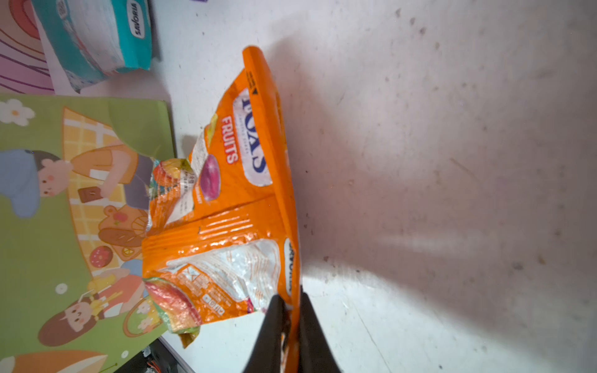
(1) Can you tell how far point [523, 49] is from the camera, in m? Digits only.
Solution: 0.061
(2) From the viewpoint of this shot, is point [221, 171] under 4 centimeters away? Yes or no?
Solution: No.
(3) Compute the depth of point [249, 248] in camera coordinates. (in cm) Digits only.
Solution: 9.4
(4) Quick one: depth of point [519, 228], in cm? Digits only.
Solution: 7.0
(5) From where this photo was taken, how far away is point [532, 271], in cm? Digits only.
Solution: 7.1
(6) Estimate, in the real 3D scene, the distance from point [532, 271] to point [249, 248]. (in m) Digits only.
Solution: 0.103
